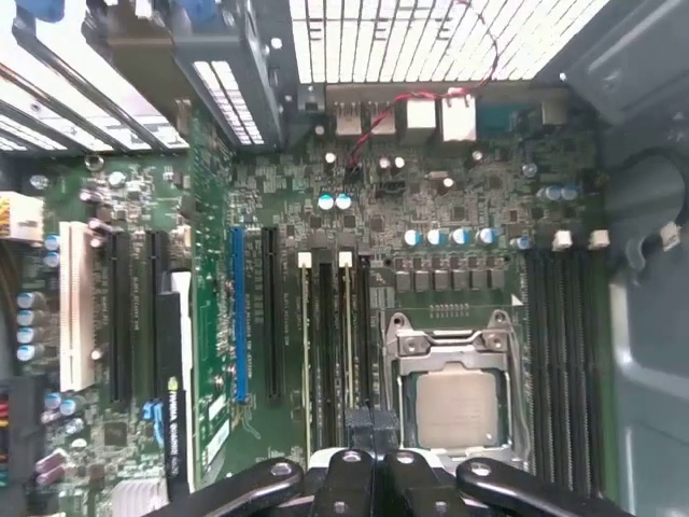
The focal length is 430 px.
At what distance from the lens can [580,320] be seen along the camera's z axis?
23.6 cm

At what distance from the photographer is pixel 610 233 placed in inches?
9.30

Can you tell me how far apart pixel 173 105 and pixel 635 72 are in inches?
7.17

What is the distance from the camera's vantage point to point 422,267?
23.4 centimetres

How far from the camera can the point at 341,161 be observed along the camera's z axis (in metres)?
0.235

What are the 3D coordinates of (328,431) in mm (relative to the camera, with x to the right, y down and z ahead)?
(-7, 89, 227)

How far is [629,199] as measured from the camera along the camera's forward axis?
22.0cm

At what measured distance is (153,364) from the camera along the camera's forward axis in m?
0.226

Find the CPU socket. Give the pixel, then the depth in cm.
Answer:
(458, 400), 22.5 cm

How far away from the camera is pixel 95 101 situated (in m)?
0.167

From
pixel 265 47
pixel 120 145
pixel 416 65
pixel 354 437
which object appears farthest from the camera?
pixel 120 145

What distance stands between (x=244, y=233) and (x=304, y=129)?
0.215 feet

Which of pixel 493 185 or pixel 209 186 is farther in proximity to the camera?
pixel 493 185

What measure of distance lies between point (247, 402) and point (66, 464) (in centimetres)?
10.1

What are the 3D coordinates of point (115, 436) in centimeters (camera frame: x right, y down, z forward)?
(-12.1, 9.2, 22.6)

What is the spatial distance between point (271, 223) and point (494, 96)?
5.24 inches

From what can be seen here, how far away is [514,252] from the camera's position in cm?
23.7
